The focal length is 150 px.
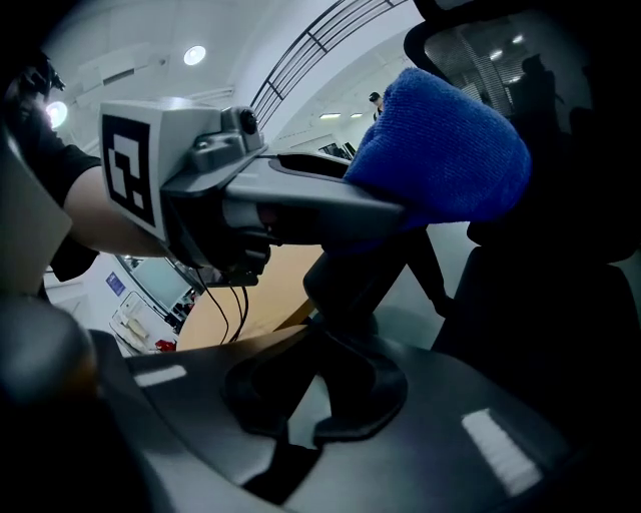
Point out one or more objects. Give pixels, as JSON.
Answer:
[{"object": "cloth", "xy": [441, 151]}]

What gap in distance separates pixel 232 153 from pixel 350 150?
774.1 cm

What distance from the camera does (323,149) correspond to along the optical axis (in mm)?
5823

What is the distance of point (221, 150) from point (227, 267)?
0.088 m

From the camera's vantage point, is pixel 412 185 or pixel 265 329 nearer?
pixel 412 185

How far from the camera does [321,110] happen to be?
3191mm

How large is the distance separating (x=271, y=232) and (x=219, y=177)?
0.162ft

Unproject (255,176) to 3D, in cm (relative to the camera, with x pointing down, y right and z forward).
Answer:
(-4.9, -4.3, 9.1)

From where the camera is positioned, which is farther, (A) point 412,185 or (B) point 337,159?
(B) point 337,159

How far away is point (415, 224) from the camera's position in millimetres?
110

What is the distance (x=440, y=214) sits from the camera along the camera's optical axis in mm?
98

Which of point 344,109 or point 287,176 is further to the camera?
point 344,109

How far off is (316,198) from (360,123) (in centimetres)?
748.1

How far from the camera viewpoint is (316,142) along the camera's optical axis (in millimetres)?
5554

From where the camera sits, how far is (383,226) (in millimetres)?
101

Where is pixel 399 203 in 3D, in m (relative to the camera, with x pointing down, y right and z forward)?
(-0.033, 0.057, 0.099)

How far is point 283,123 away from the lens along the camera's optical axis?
3.061m

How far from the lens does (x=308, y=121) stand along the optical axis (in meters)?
3.576
